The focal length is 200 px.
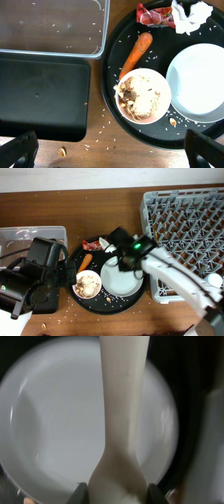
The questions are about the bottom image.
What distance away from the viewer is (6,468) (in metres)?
0.218

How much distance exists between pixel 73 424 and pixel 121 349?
0.528ft

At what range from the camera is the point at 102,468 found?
0.293 feet

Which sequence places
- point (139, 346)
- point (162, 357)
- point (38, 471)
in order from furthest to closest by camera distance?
point (38, 471) > point (162, 357) > point (139, 346)

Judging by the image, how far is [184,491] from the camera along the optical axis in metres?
0.242

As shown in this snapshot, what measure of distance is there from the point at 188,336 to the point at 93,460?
0.162 meters

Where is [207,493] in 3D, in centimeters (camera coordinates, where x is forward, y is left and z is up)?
(19.6, -9.3, -7.2)

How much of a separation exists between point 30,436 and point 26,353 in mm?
88

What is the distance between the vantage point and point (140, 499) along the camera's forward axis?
8.1 centimetres

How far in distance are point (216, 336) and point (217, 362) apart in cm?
2.5

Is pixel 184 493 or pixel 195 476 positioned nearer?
pixel 195 476

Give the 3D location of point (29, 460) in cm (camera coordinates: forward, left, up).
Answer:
(23.0, 9.4, -4.6)

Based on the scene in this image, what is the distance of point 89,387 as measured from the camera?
8.34 inches

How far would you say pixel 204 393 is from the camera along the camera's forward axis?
8.04 inches

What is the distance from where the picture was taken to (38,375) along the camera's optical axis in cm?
21.0

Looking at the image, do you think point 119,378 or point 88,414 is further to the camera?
point 88,414

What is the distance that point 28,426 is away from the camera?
0.730 ft

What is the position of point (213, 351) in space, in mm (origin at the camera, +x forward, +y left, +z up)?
(203, -102, 69)

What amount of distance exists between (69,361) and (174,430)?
5.20 inches

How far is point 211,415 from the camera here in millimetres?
197

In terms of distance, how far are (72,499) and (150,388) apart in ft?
0.512

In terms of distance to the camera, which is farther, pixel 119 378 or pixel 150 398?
pixel 150 398

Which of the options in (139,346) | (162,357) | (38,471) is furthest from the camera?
(38,471)
